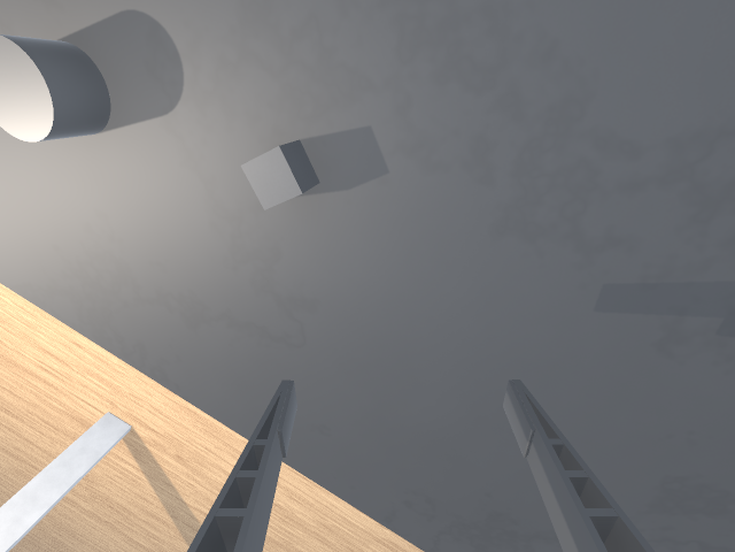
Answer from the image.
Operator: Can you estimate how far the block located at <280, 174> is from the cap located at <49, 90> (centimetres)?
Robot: They're about 9.5 centimetres apart.
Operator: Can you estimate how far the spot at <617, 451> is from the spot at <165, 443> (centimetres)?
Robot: They're about 193.0 centimetres apart.
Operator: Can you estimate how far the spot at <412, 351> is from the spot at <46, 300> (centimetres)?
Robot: They're about 24.2 centimetres apart.
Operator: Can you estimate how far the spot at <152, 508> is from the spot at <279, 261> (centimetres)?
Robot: They're about 247.4 centimetres apart.
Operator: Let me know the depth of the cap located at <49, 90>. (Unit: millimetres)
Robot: Roughly 143 millimetres.
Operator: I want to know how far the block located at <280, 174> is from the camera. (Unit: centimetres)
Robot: Roughly 14.3 centimetres from the viewpoint.
